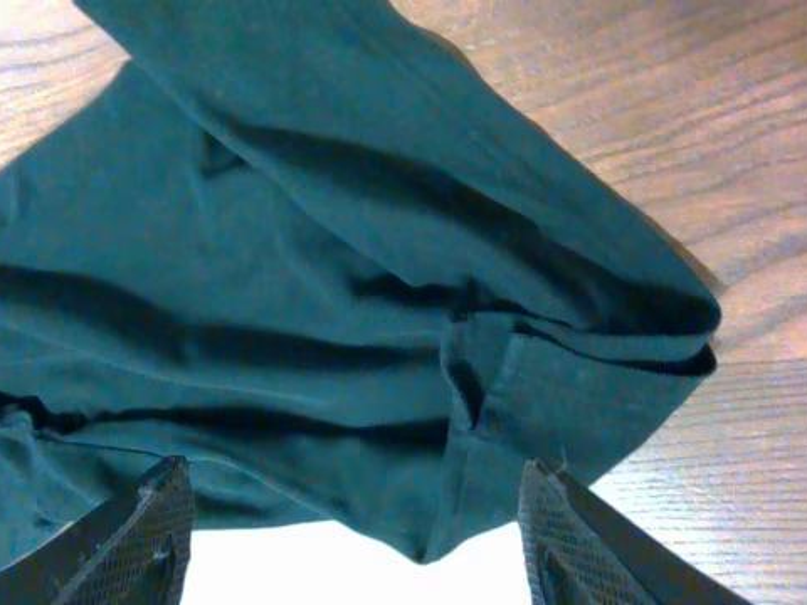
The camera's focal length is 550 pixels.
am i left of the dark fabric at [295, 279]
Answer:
No
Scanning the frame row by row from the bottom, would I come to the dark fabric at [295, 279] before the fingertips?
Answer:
No.
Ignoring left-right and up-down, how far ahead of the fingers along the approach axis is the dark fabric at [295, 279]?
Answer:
The dark fabric at [295, 279] is 17.7 cm ahead.
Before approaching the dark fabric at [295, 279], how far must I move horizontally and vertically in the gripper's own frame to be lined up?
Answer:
Go 3.1 cm left and 3.1 cm down.
